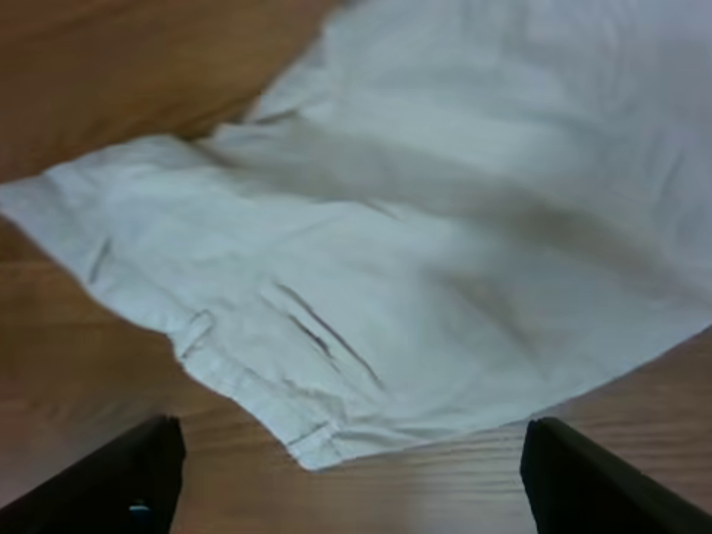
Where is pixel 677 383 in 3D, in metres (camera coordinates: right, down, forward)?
(0.216, 0.078, 0.323)

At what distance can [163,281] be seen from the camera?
43.3 cm

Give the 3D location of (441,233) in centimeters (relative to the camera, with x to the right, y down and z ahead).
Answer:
(6.1, -2.4, 34.6)

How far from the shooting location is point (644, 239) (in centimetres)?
30.7

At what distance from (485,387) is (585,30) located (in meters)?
0.25

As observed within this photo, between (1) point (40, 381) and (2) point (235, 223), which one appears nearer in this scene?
(2) point (235, 223)

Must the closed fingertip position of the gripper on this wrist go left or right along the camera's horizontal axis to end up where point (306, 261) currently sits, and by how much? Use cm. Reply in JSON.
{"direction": "left", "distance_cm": 3.9}

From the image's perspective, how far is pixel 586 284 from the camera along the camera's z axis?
0.33m

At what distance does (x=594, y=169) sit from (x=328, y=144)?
0.18 m

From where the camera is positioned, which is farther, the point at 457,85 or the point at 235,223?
the point at 235,223

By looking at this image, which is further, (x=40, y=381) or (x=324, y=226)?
(x=40, y=381)

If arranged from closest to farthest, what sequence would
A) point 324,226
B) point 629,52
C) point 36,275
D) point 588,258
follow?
point 629,52 < point 588,258 < point 324,226 < point 36,275

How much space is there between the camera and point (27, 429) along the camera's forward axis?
54.7 centimetres

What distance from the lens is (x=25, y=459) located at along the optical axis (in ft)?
1.84

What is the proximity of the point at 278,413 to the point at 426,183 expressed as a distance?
0.24 meters

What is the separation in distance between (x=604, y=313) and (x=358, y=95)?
22.7cm

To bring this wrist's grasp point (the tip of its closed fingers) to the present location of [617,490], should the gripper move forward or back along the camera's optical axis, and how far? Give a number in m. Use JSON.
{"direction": "back", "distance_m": 0.031}

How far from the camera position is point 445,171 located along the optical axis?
0.33 metres

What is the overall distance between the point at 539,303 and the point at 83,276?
1.344 ft

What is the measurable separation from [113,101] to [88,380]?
28.4 cm

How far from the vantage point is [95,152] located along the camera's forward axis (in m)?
0.42

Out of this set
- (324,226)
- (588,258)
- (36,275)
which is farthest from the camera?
(36,275)

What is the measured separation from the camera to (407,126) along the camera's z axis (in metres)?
0.33

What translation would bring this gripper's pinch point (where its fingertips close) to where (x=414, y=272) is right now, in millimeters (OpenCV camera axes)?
(45, -31, 265)

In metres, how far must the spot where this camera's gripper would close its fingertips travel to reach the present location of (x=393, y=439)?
0.33

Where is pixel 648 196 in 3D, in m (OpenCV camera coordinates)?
(0.183, -0.044, 0.301)

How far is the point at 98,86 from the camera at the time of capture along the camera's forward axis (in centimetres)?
40.2
